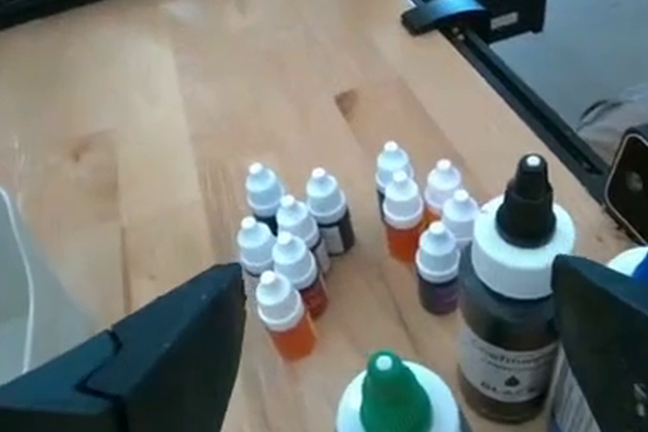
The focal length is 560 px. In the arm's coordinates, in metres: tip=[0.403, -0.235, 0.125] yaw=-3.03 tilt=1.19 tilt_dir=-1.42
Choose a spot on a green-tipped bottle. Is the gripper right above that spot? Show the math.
Green-tipped bottle: pixel (389, 415)
Where the gripper would land: below the picture
Gap right in the picture ≈ -0.004 m
Gap up in the picture ≈ -0.019 m (measured in the arm's xy plane; from this camera angle, the point appears above the landing spot)
Picture right, in the arm's axes = (cos(yaw), sin(yaw)) = (cos(-3.03), sin(-3.03)) = (-0.994, -0.111)
Picture up, in the arm's axes = (-sin(yaw), cos(yaw)) = (0.111, -0.994)
Move = gap right × picture right + gap up × picture up = -0.004 × (-0.994, -0.111) + (-0.019) × (0.111, -0.994) = (0.002, 0.019) m
New position = tip + move = (0.403, -0.235) + (0.002, 0.019) = (0.405, -0.216) m
Length of the move = √(0.002² + 0.019²) = 0.019 m
Lined up (within 0.02 m)? 0.019 < 0.02, so yes
